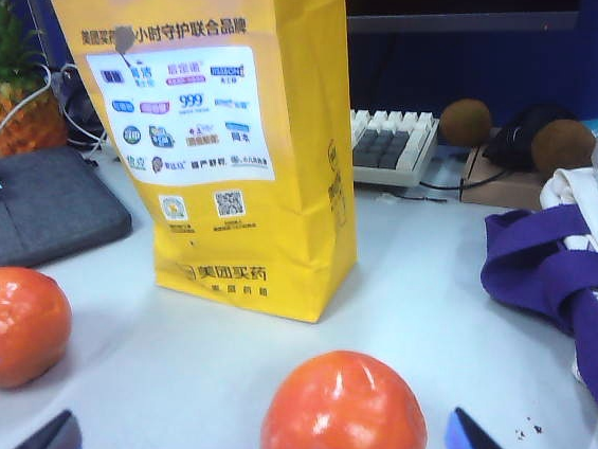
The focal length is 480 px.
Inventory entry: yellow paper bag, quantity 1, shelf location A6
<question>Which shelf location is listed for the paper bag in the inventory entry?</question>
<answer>Shelf location A6</answer>
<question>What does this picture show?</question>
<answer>A yellow paper bag with Chinese printing stands on a white desk with round orange-red fruits in front of it and a keyboard behind.</answer>
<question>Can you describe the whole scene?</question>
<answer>A cluttered white desk holds a yellow printed paper bag, with two shiny orange-red fruits nearer the camera. Behind and around it are a grey fabric case, a pineapple, a light keyboard with some dark keys, and two round brown objects. Purple and white fabric lies on the right, and dark gripper tips show at the bottom edge.</answer>
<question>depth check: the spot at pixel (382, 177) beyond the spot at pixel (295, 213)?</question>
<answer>Yes</answer>
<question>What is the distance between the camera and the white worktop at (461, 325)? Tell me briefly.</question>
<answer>It's 34.5 centimetres away.</answer>
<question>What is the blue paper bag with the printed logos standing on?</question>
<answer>The bag is yellow, and it stands on a white tabletop.</answer>
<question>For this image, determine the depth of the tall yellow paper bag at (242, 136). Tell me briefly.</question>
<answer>Its depth is about 30.3 centimetres.</answer>
